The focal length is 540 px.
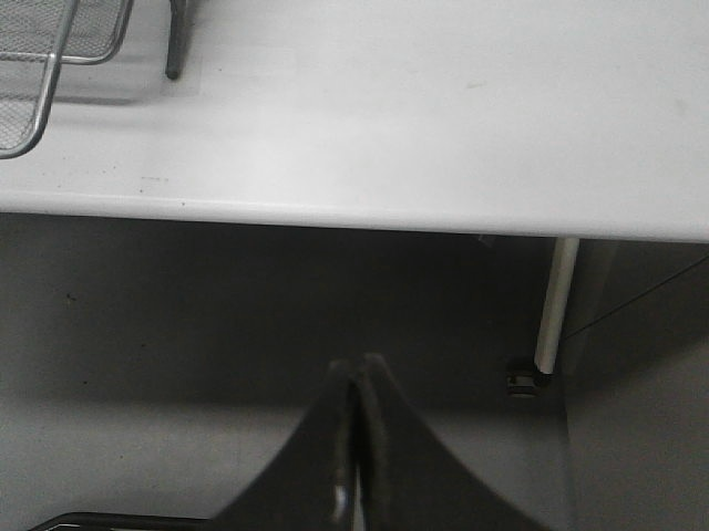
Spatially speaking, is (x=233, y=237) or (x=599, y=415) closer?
(x=599, y=415)

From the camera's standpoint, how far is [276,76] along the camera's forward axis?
0.445 m

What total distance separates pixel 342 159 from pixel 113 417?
86.7 centimetres

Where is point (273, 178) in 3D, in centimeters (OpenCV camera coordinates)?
(-5.8, -5.6, 41.0)

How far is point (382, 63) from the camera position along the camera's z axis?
17.90 inches

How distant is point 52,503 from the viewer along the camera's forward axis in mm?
989

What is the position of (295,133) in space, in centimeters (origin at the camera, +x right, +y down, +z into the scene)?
(-4.3, -9.3, 42.5)

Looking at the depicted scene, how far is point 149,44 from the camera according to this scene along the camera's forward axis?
450 millimetres

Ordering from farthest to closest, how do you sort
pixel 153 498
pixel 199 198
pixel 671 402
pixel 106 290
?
pixel 106 290 → pixel 153 498 → pixel 671 402 → pixel 199 198

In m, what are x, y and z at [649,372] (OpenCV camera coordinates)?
(0.373, 0.149, 0.687)

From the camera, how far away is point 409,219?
1.325ft

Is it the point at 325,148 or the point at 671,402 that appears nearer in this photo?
the point at 325,148

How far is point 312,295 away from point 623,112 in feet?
2.593

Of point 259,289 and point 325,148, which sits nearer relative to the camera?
point 325,148

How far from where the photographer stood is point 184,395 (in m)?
1.071

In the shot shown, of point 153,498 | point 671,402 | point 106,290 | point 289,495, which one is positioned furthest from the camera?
point 106,290

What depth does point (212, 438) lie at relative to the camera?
104.4 centimetres

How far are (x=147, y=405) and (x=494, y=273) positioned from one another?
0.753 meters

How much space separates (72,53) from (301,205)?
0.640 feet

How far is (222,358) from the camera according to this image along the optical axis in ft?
3.607

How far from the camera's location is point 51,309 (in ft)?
3.701

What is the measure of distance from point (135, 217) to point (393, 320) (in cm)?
78.7

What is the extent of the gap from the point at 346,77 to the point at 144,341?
0.843 m
